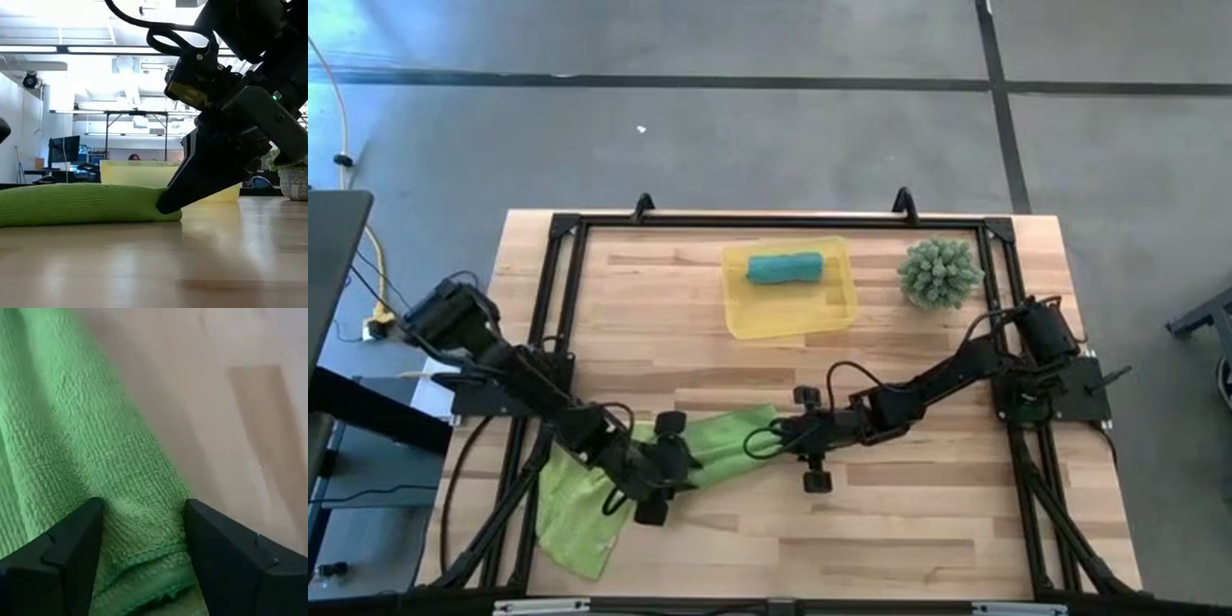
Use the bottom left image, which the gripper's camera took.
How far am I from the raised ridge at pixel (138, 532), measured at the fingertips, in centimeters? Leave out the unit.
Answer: 1.2
